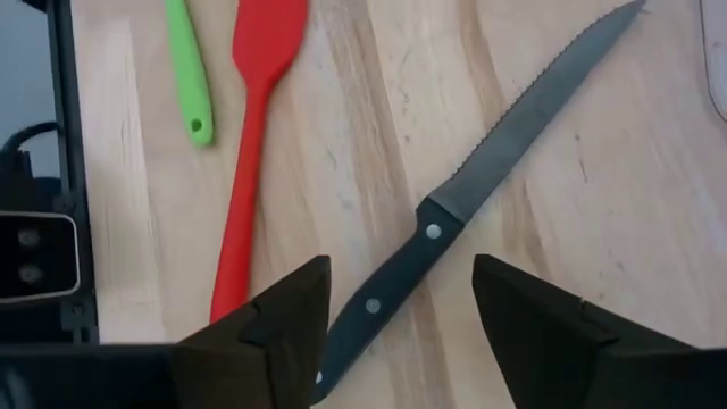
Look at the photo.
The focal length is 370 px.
- remaining fingertip advance to the red spatula at <270, 18>: 4.5 inches
- sideways alignment to the red spatula at <270, 18>: 2.3 inches to the left
- gripper line to the red spatula at <270, 18>, vertical (wrist cam): 3.2 inches up
